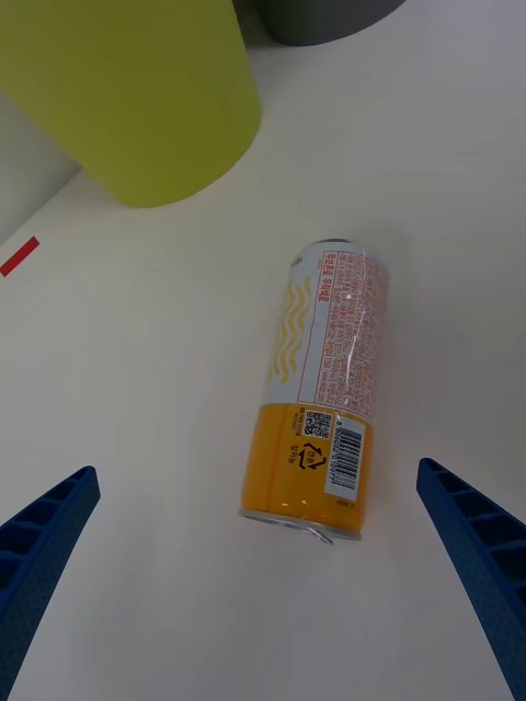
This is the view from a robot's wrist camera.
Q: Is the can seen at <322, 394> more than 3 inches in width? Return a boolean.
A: false
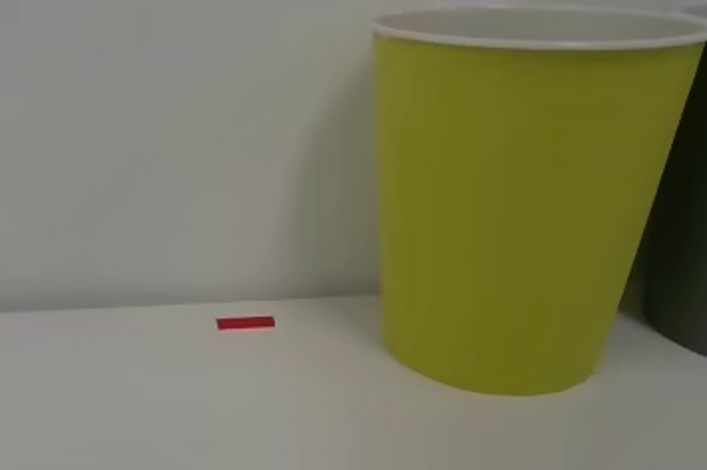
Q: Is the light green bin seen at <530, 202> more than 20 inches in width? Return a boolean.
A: false
